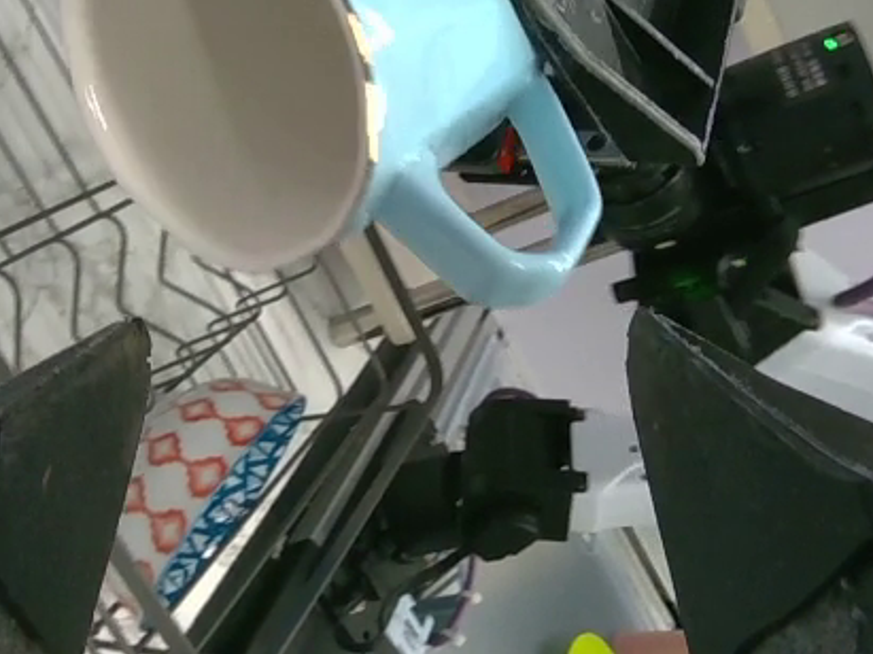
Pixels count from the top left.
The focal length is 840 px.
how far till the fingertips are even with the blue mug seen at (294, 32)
5.9 centimeters

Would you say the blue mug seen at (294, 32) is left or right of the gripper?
left

